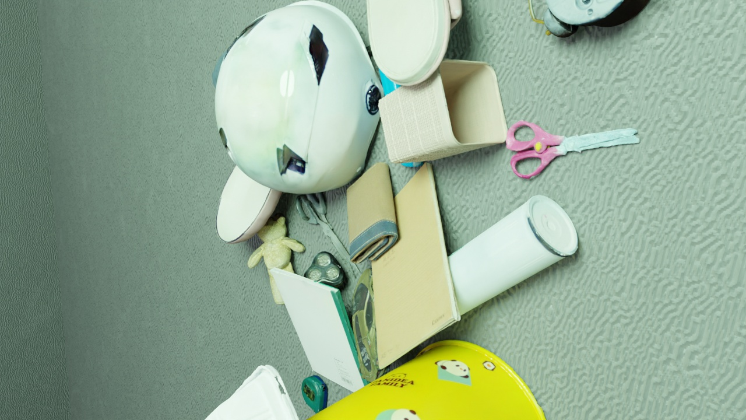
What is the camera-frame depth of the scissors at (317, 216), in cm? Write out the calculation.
Edge pixels: (316, 193), (357, 278)
Actual size across the line of sight ≈ 14.8 cm
Size in the image = √((357 − 316)² + (278 − 193)²) = 94 px
Focal length ≈ 530 px
Distance from the camera = focal length × actual size / size in the image = 530 × 14.8 / 94 = 83.4 cm
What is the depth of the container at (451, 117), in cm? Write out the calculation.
Edge pixels: (381, 124), (500, 96)
Actual size across the line of sight ≈ 13.7 cm
Size in the image = √((500 − 381)² + (124 − 96)²) = 122 px
Distance from the camera = focal length × actual size / size in the image = 530 × 13.7 / 122 = 59.5 cm
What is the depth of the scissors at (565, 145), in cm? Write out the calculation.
Edge pixels: (512, 171), (636, 130)
Actual size across the line of sight ≈ 12.8 cm
Size in the image = √((636 − 512)² + (171 − 130)²) = 131 px
Distance from the camera = focal length × actual size / size in the image = 530 × 12.8 / 131 = 51.8 cm
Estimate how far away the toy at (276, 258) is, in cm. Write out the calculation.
Edge pixels: (282, 216), (277, 304)
Actual size across the line of sight ≈ 14.9 cm
Size in the image = √((282 − 277)² + (304 − 216)²) = 88 px
Distance from the camera = focal length × actual size / size in the image = 530 × 14.9 / 88 = 89.7 cm
